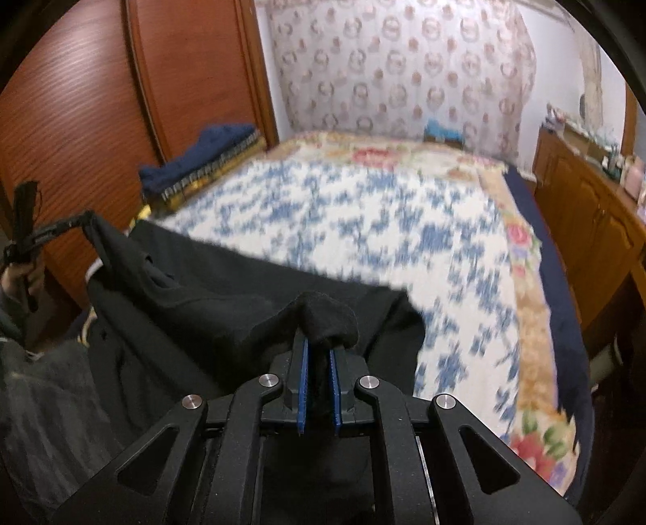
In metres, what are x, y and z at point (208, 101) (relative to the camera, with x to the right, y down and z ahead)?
(-0.546, -0.784, 0.925)

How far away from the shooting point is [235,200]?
43.0 centimetres

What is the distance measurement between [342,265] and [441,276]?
11.3 centimetres

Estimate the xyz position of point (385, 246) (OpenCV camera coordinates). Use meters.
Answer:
(0.075, -0.019, 0.296)

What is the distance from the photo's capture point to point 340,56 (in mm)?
1563

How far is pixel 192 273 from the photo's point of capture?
0.286m

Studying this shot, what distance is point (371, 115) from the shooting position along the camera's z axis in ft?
6.136

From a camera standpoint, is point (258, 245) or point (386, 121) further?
point (386, 121)

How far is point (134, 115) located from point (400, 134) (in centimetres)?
195.8

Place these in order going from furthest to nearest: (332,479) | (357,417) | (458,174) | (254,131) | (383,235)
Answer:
(458,174) → (254,131) → (383,235) → (332,479) → (357,417)

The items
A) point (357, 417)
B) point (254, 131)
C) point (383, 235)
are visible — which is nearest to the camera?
point (357, 417)

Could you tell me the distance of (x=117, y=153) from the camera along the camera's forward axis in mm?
639

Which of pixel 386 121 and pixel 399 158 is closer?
pixel 399 158

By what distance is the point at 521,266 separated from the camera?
56.9cm

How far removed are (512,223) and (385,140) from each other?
0.956m

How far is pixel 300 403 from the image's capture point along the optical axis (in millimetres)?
67

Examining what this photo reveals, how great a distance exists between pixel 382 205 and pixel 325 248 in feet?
0.411

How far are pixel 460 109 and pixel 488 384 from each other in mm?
2127

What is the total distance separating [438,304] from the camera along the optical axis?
226 mm

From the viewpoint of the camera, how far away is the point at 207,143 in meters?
0.493

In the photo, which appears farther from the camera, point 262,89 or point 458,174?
point 262,89

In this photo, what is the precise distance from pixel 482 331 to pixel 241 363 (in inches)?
8.25

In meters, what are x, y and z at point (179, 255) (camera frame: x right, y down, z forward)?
(-0.203, -0.010, 0.311)
